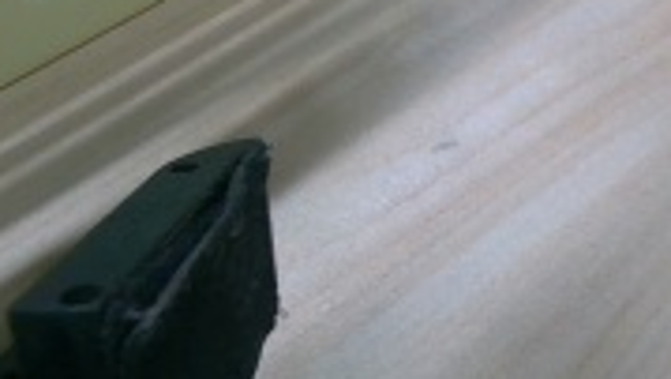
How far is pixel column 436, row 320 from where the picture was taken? 127 mm
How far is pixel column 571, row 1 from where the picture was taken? 156 mm
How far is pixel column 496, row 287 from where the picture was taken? 129 mm
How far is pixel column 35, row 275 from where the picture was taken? 130 mm
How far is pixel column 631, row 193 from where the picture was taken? 136 mm
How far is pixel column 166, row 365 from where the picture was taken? 75 mm
